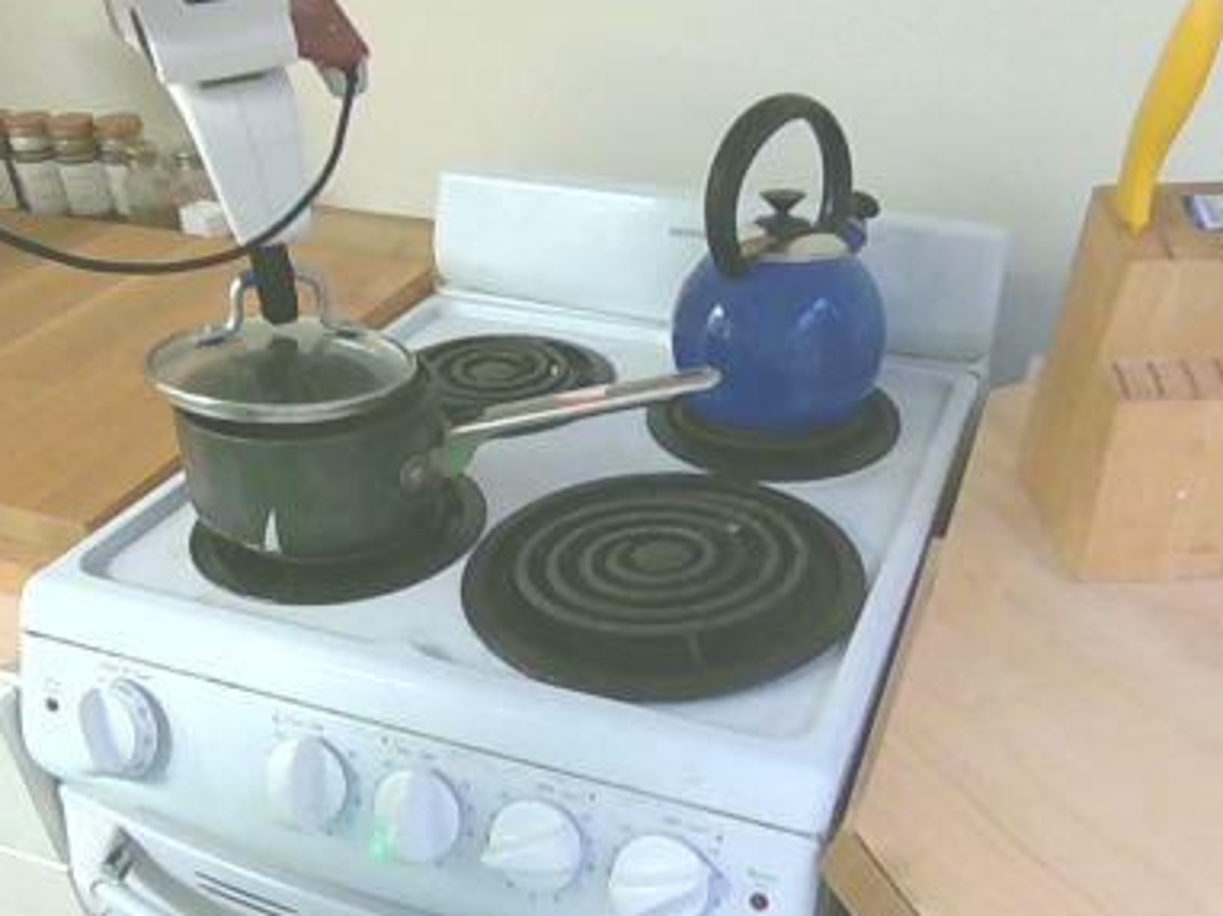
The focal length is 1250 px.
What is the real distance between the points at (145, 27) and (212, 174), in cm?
6.6
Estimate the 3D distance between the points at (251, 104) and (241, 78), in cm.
1.3
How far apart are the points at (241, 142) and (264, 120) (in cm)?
1.4
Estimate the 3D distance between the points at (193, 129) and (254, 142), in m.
0.026
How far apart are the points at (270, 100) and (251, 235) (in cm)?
6.3
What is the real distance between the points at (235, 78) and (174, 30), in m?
0.031
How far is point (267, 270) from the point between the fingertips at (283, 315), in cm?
4.0
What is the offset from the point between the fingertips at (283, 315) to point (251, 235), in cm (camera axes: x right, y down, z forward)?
2.7, -1.1, -14.2
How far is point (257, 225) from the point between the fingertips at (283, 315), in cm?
14.9
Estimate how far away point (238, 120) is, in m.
0.564
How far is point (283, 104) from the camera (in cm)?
57.0
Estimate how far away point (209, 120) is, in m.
0.561
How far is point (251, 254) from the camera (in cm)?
68.8
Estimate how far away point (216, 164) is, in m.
0.569
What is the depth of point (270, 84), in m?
0.568
